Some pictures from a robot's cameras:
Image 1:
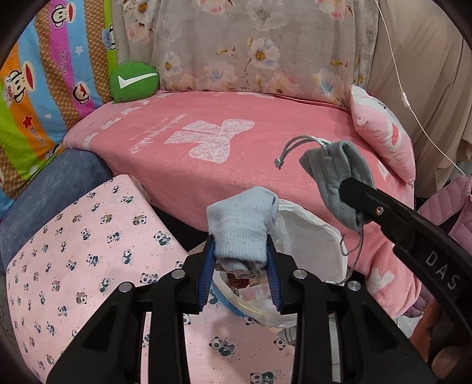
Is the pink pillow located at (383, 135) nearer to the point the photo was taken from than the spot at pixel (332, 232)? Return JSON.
{"value": false}

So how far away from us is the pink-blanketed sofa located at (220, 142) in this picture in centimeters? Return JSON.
{"value_cm": 49.6}

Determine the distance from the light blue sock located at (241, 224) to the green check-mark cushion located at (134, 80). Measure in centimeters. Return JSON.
{"value_cm": 123.7}

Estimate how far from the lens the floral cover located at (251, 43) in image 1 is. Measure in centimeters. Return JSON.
{"value_cm": 65.6}

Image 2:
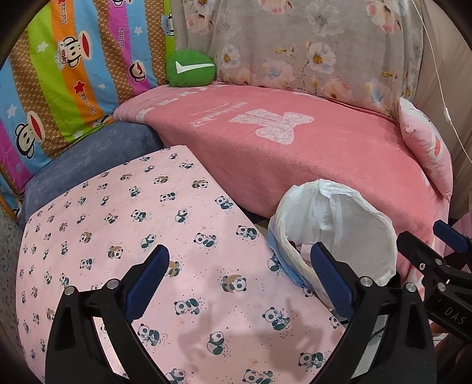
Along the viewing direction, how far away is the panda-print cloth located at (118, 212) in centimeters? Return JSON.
{"value_cm": 32.2}

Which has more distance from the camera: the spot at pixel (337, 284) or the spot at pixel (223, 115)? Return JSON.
{"value": "spot at pixel (223, 115)"}

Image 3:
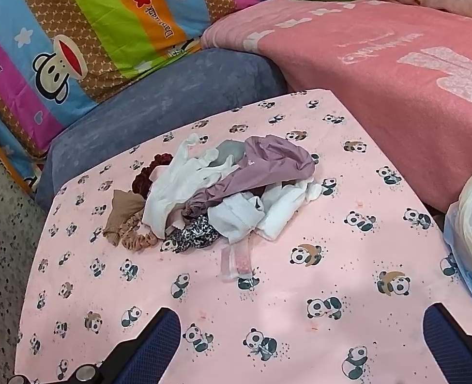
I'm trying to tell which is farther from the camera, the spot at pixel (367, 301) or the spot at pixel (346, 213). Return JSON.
{"value": "spot at pixel (346, 213)"}

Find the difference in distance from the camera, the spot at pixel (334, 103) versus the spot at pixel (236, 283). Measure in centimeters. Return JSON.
{"value_cm": 20.1}

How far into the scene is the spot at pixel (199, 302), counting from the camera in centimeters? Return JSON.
{"value_cm": 31.8}

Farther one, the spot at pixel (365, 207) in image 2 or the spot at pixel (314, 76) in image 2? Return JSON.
{"value": "spot at pixel (314, 76) in image 2"}

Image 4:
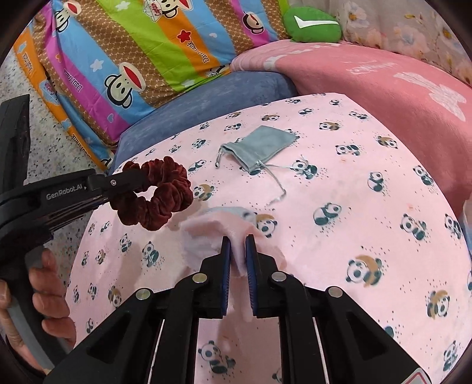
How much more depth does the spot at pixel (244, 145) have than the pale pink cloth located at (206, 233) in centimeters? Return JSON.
{"value_cm": 13.5}

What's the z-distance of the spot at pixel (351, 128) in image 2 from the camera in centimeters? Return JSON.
{"value_cm": 53.3}

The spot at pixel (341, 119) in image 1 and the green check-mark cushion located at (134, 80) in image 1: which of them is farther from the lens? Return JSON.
{"value": "green check-mark cushion located at (134, 80) in image 1"}

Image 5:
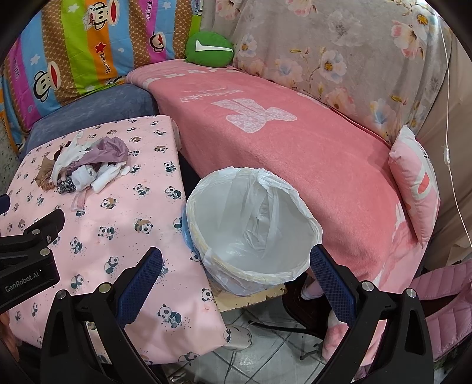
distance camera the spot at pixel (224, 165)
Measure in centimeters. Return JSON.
{"value_cm": 51.0}

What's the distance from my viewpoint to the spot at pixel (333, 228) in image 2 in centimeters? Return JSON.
{"value_cm": 39.5}

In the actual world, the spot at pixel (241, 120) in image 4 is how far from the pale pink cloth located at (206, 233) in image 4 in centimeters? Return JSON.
{"value_cm": 28.0}

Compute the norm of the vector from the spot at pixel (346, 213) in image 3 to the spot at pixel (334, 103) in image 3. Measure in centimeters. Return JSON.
{"value_cm": 27.3}

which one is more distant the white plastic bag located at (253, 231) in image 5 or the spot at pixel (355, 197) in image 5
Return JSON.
{"value": "white plastic bag located at (253, 231) in image 5"}

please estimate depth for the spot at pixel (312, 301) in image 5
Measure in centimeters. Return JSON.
{"value_cm": 45.3}

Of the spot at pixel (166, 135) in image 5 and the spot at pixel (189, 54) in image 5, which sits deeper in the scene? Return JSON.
{"value": "spot at pixel (189, 54) in image 5"}

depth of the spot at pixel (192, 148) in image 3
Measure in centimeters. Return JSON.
{"value_cm": 53.6}

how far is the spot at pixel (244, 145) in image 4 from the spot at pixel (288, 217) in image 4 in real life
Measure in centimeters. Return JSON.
{"value_cm": 14.2}

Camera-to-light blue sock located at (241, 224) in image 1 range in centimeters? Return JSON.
{"value_cm": 10.1}

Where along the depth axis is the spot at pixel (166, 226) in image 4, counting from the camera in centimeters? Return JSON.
{"value_cm": 23.3}

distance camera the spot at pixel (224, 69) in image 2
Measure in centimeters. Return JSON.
{"value_cm": 99.4}

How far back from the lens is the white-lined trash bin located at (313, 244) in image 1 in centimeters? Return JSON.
{"value_cm": 37.2}

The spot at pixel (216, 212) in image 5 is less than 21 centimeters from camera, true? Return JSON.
{"value": false}

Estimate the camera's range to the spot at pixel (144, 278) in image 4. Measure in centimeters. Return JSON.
{"value_cm": 19.1}

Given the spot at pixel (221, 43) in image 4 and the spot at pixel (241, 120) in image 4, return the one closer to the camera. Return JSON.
{"value": "spot at pixel (241, 120) in image 4"}

